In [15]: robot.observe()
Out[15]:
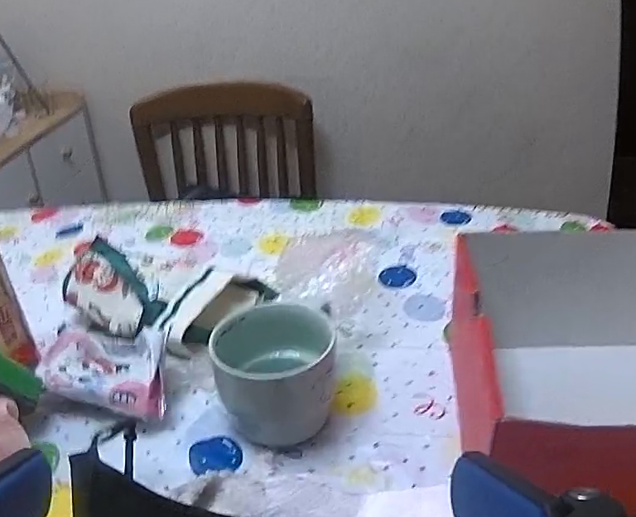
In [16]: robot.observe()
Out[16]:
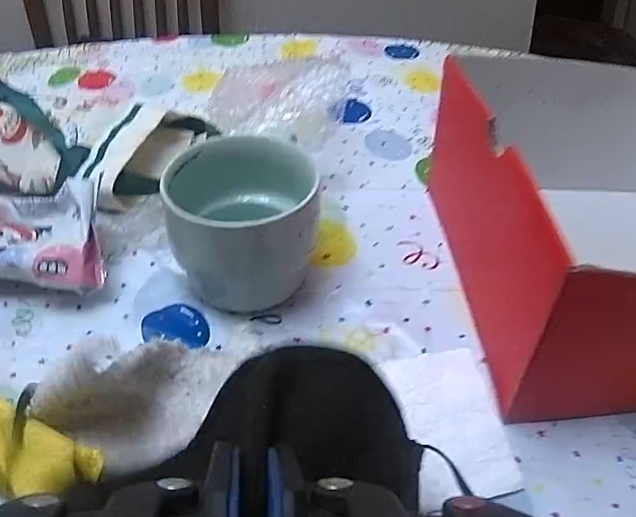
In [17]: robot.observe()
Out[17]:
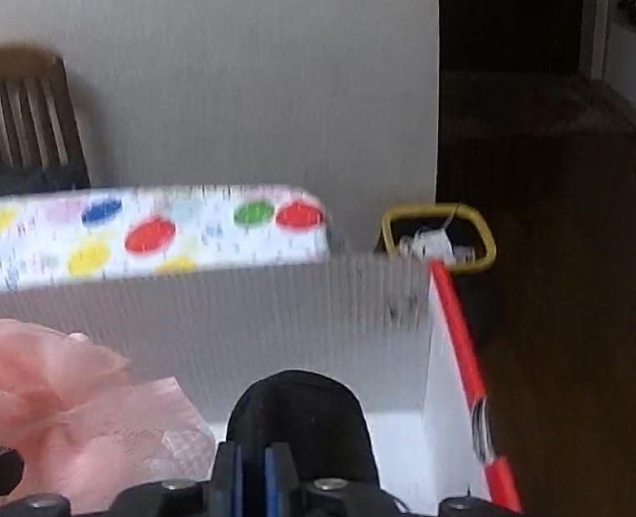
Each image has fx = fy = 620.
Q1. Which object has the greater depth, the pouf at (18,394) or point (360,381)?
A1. That would be point (360,381).

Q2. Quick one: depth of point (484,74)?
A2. 280.9cm or so.

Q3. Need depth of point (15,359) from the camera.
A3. I'd estimate 20.0cm.

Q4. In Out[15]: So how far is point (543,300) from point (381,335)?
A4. Looks like 14.4cm.

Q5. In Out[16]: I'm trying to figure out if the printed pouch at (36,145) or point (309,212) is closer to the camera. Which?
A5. Point (309,212) is in front.

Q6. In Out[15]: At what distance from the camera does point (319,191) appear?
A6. Looks like 150.0cm.

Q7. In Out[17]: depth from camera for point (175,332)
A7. I'd say 30.2cm.

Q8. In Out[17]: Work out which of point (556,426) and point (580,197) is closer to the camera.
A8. The closer one is point (556,426).

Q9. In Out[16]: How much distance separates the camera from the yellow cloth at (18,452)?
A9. Estimated at 25.4cm.

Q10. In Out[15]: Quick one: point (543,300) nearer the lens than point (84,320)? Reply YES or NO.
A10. YES

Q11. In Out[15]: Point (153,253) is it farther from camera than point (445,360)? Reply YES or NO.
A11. YES

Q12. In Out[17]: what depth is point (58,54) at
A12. Depth: 103.3cm.

